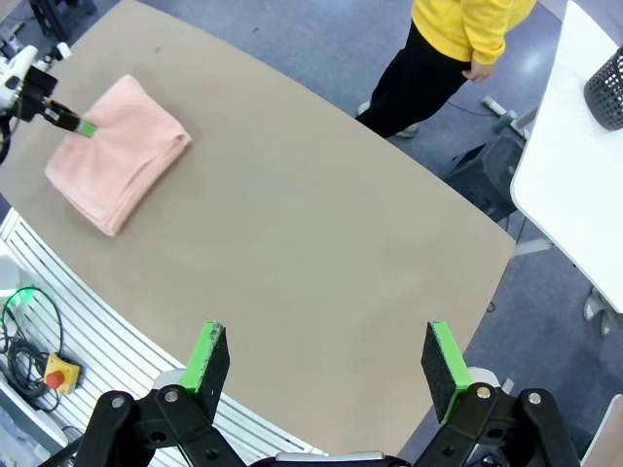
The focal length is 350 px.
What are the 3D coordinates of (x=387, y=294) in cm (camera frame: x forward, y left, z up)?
(66.2, -14.3, -10.3)

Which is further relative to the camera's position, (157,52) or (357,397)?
(157,52)

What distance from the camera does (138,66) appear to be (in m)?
0.678

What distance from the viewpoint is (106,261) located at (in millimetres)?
608

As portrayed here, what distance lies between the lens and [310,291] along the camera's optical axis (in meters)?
0.646

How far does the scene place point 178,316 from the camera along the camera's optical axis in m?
0.610

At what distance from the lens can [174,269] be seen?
2.044 ft

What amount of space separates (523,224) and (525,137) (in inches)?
21.60

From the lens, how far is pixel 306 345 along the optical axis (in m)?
0.630

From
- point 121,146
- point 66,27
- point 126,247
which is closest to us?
point 121,146

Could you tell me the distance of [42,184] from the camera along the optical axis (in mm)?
612

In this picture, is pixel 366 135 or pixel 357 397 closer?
pixel 357 397

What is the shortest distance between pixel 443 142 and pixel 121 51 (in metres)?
1.559

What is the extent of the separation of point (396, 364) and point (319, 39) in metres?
1.733

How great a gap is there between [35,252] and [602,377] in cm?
289.8

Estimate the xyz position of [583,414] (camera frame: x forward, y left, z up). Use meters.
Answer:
(1.566, -1.723, -1.113)

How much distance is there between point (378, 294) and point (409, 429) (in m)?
0.290

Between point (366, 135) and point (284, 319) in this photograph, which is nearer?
point (284, 319)

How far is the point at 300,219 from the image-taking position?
0.665 m

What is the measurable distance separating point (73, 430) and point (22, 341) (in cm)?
26.3

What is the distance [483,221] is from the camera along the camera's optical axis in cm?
71.3

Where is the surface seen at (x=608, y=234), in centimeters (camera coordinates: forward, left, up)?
(76.8, -85.9, 1.6)

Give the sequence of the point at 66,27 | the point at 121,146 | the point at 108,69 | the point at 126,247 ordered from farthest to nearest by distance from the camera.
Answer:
the point at 66,27
the point at 108,69
the point at 126,247
the point at 121,146
